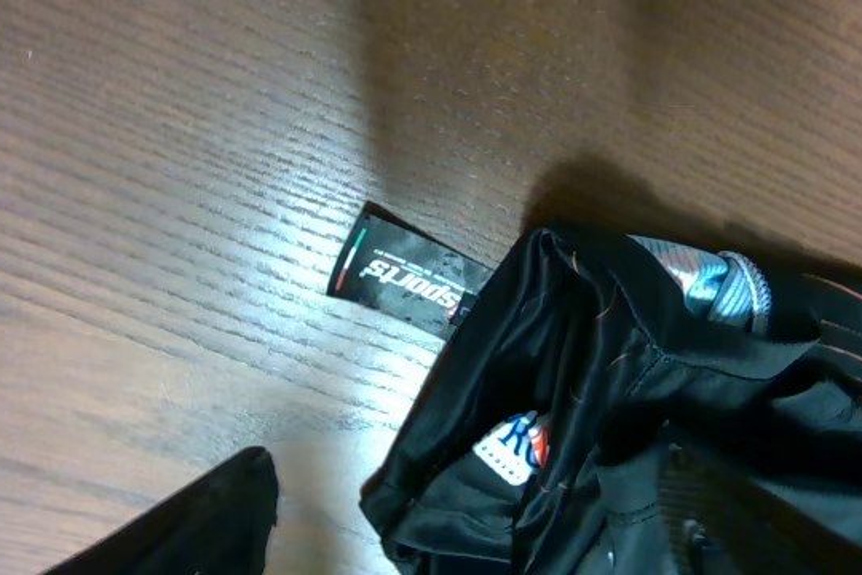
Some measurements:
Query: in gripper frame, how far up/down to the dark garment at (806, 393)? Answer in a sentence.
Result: The TCP, moving up or down in gripper coordinates to center on the dark garment at (806, 393), needs to go 0.035 m down.
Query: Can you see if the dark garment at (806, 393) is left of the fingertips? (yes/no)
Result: no
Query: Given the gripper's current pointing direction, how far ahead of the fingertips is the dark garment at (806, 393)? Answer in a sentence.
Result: The along-axis distance from the fingertips to the dark garment at (806, 393) works out to 0.068 m.
